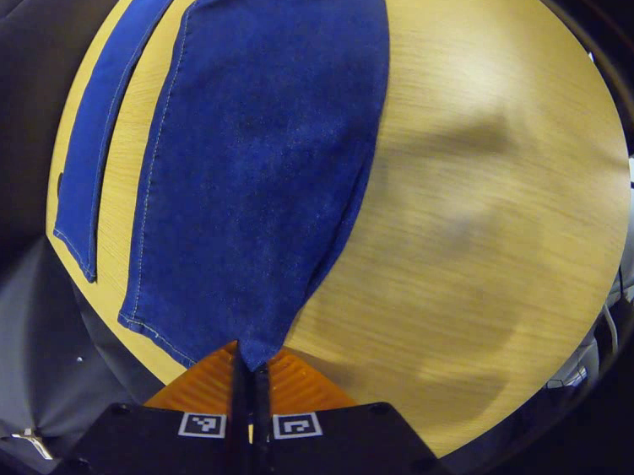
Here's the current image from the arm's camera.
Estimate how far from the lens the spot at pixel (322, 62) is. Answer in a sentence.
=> The range from the camera to the spot at pixel (322, 62) is 4.3 inches.
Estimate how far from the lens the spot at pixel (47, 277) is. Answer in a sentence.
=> The range from the camera to the spot at pixel (47, 277) is 16.1 inches.
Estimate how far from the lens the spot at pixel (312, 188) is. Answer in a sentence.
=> The range from the camera to the spot at pixel (312, 188) is 4.8 inches.
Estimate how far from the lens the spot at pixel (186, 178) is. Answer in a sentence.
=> The range from the camera to the spot at pixel (186, 178) is 6.1 inches.
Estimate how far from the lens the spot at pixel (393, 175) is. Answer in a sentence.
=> The range from the camera to the spot at pixel (393, 175) is 4.2 inches.
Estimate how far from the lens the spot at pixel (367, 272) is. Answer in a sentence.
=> The range from the camera to the spot at pixel (367, 272) is 4.5 inches.
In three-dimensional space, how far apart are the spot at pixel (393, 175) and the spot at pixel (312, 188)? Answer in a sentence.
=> In the real scene, the spot at pixel (393, 175) and the spot at pixel (312, 188) are separated by 1.5 inches, point to point.
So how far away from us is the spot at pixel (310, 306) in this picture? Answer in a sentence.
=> The scene depth at the spot at pixel (310, 306) is 5.0 inches.
